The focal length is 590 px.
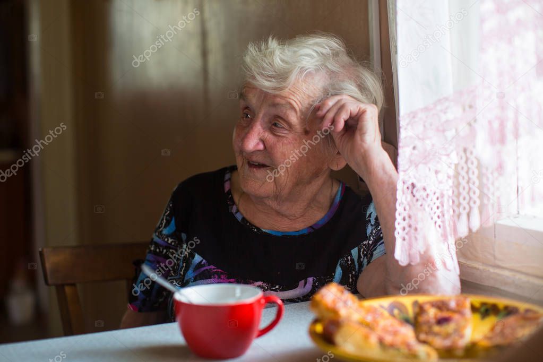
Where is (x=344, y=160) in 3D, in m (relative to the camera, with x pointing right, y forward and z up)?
(0.18, 1.42, 0.05)

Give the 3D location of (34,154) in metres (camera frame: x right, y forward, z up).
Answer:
(-1.24, 3.09, 0.14)

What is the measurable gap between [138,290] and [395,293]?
638 millimetres

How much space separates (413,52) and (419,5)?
0.08 meters

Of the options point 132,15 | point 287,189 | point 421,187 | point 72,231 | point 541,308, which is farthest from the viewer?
point 72,231

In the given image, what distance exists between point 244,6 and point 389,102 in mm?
714

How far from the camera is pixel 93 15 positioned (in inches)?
111

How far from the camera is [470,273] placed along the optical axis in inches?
42.6

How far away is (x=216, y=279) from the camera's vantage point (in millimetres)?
1371

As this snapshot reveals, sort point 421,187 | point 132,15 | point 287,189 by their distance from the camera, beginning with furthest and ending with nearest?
point 132,15
point 287,189
point 421,187

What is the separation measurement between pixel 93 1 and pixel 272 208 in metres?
1.85

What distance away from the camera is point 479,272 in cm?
105

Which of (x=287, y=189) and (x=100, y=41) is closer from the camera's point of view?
(x=287, y=189)

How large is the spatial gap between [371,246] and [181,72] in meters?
1.27

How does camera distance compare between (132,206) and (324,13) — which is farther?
(132,206)

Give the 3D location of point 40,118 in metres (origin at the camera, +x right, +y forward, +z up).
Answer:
(-1.15, 2.94, 0.31)

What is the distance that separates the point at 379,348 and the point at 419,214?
402 millimetres

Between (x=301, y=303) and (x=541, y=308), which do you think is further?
(x=301, y=303)

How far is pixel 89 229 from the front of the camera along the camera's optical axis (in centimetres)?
299

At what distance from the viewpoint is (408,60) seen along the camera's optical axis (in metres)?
1.03

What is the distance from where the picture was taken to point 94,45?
285 centimetres

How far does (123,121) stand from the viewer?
2623 millimetres

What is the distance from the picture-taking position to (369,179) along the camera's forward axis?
121 cm
